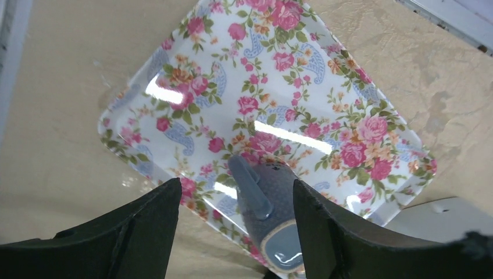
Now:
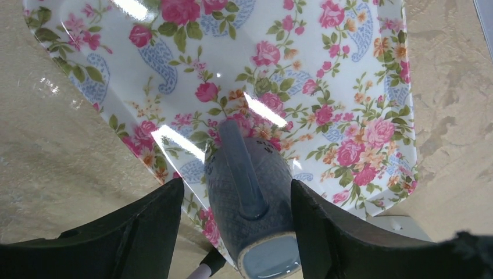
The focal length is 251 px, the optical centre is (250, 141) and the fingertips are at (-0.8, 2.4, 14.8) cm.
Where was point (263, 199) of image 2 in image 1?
[268, 203]
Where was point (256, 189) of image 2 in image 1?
[261, 197]
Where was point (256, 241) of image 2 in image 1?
[268, 233]
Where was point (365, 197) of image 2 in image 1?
[393, 189]
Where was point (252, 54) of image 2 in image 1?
[237, 109]
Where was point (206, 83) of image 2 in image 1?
[213, 139]
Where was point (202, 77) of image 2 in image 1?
[209, 136]
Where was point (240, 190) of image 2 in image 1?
[250, 201]
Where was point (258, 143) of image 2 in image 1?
[266, 166]
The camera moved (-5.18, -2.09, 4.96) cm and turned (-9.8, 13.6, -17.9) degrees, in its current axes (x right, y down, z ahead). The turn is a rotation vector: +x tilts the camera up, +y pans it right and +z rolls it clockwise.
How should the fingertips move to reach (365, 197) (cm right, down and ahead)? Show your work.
Same point in image 1: (393, 189)
Lens distortion: small
Without the rotation = (393, 189) rotated by (9.8, -13.6, 17.9) degrees = (308, 172)
Shift in x = 308 − 365 = -57 px
Pixels from centre = 308 − 250 = 58 px
Depth = (focal length × move right − pixels from centre × move ahead) ÷ shift = (251 × (-5.18) − 58 × 4.96) ÷ (-57) = (-1300.18 − 287.68) ÷ (-57) = -1587.86 ÷ (-57) = 27.9 cm
Right of the camera ≈ 13.0 cm
Down from the camera ≈ 6.3 cm
From the fingertips = (right, down, depth) − fingertips = (13.0, 6.3, 27.9) − (-0.8, 2.4, 14.8) = (13.8, 3.9, 13.1) cm
Between the fingers? no
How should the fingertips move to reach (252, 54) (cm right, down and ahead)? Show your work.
Same point in image 1: (237, 109)
Lens distortion: small
Without the rotation = (237, 109) rotated by (9.8, -13.6, 17.9) degrees = (193, 50)
Shift in x = 193 − 252 = -59 px
Pixels from centre = 193 − 250 = -57 px
Depth = (focal length × move right − pixels from centre × move ahead) ÷ shift = (251 × (-5.18) − (-57) × 4.96) ÷ (-59) = (-1300.18 − (-282.72)) ÷ (-59) = -1017.46 ÷ (-59) = 17.2 cm
Right of the camera = (x − centre x) × depth ÷ focal length = (252 − 250) × 17.2 ÷ 251 = 0.1 cm
Down from the camera = (y − centre y) × depth ÷ focal length = (54 − 141) × 17.2 ÷ 251 = -6.0 cm
From the fingertips = (right, down, depth) − fingertips = (0.1, -6.0, 17.2) − (-0.8, 2.4, 14.8) = (0.9, -8.4, 2.4) cm
Between the fingers? no
